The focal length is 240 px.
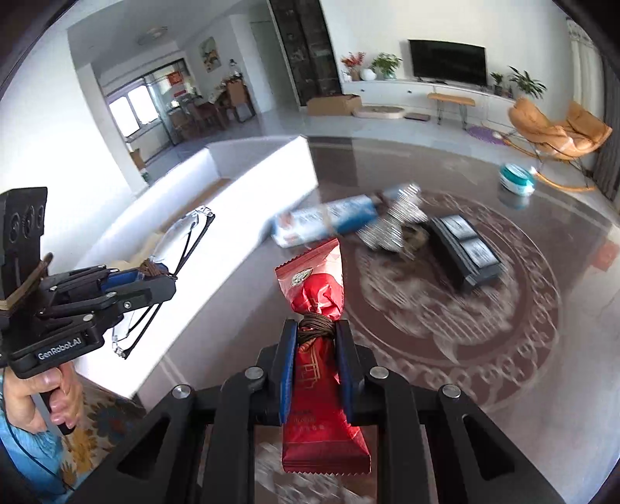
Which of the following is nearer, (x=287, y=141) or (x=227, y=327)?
(x=227, y=327)

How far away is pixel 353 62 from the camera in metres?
2.09

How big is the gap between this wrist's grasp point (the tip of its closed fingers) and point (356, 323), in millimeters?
110

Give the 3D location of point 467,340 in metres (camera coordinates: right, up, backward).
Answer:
(0.147, -0.071, -0.186)

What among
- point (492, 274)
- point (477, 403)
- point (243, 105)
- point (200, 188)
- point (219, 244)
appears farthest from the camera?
point (243, 105)

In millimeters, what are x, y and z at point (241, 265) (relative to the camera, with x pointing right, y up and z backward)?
(-103, 1, -333)

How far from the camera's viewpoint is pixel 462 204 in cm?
30.7

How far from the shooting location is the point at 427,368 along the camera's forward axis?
0.18 meters

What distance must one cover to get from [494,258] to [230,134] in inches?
150.55

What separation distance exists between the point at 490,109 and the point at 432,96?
2.101 ft

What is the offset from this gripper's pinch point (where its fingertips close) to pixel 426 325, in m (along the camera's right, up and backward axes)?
(0.108, -0.021, -0.080)

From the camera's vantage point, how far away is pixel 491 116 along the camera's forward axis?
4.948 ft

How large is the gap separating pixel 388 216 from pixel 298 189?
7.52 inches

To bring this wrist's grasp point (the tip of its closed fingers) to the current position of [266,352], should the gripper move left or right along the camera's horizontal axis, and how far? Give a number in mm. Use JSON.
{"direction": "left", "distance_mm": 21}

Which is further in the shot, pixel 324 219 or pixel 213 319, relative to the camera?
pixel 324 219

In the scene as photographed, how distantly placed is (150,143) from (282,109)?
2.90 m

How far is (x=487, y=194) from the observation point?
12.20 inches

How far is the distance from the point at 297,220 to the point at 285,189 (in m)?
0.07

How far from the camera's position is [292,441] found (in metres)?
0.07

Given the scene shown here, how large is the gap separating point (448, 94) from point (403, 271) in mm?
2561

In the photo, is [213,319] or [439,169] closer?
[213,319]

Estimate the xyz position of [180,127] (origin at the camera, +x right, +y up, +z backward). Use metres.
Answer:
(-2.642, 2.760, -3.610)

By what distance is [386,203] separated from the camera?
332 mm

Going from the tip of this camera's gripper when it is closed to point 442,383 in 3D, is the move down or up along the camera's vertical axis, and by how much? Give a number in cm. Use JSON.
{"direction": "down", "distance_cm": 6.6}

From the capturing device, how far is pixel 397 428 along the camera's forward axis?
4.9 cm

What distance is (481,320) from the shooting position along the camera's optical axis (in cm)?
19.3

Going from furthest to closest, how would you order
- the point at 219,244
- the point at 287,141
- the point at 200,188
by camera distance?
the point at 200,188 > the point at 287,141 > the point at 219,244
